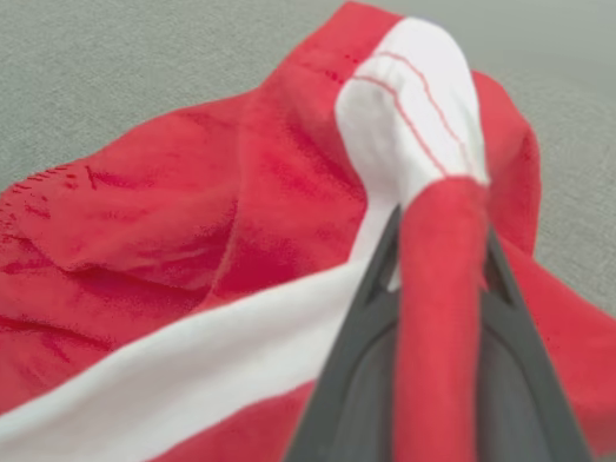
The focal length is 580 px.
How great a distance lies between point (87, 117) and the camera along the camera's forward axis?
12.21 inches

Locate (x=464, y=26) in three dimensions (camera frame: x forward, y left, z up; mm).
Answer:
(667, -187, 251)

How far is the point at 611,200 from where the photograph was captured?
228mm

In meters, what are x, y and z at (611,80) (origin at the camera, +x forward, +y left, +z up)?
(0.546, -0.316, 0.158)

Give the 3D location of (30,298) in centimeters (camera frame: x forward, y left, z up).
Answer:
(20.2, 8.4, -2.0)

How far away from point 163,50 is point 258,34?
56 millimetres

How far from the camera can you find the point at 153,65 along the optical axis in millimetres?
342

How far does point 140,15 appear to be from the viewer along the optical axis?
0.398 meters

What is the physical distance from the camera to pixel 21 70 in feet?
1.166

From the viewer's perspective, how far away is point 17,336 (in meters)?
0.201

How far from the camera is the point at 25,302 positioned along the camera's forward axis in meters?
0.201

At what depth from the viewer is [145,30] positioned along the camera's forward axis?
38.0 cm

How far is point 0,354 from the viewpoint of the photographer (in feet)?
0.650
